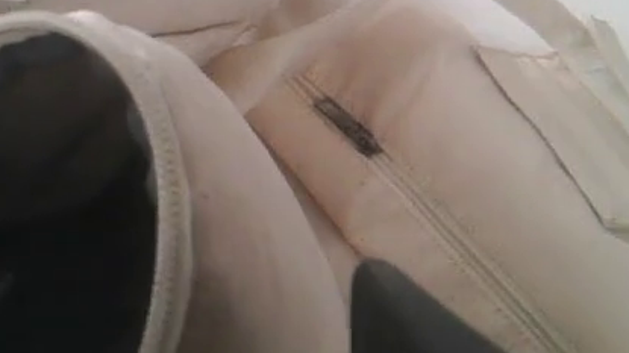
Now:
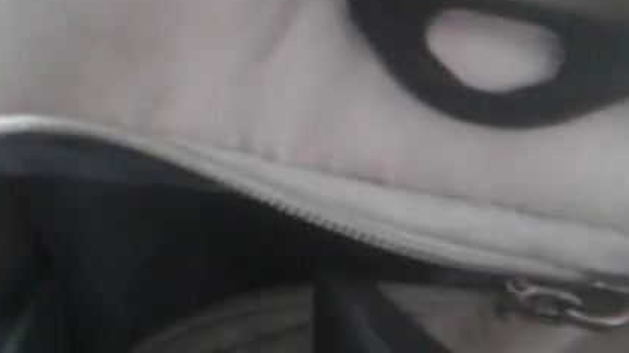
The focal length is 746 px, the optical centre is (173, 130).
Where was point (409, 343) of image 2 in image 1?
on the gripper
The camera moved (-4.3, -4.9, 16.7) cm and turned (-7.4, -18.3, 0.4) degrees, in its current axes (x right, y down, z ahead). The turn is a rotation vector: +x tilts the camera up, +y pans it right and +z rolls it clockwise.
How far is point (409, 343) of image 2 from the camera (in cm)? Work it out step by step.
In image 1: it moves with the camera, so can't triangulate
Depth ≈ 9.0 cm
